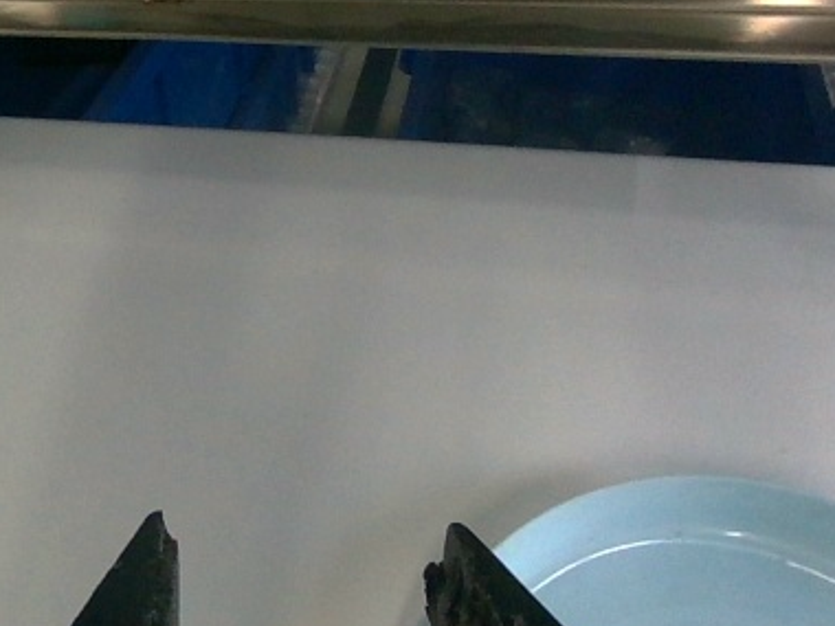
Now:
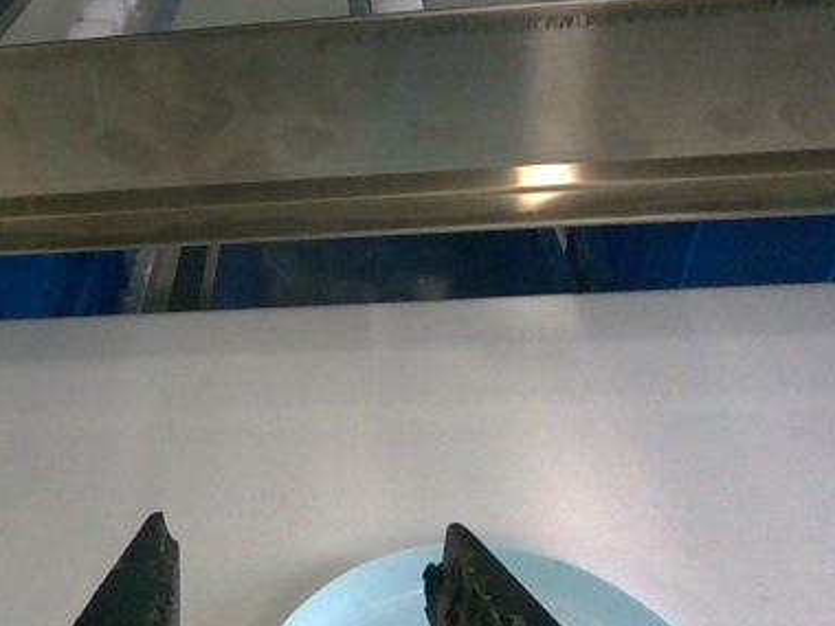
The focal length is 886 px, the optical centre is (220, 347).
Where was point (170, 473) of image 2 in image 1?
[354, 343]
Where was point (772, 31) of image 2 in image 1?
out of view
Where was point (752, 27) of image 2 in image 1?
out of view
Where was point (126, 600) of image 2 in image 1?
on the gripper
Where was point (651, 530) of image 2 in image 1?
out of view
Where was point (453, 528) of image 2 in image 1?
on the gripper
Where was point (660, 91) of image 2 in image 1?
out of view
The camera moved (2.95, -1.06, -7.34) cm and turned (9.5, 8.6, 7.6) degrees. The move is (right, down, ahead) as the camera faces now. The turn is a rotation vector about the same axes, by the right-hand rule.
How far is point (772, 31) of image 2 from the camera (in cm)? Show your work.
Match in image 1: out of view, so can't triangulate
Estimated depth ≈ 32.4 cm
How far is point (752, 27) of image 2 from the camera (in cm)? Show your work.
Match in image 1: out of view, so can't triangulate
Estimated depth ≈ 32.4 cm
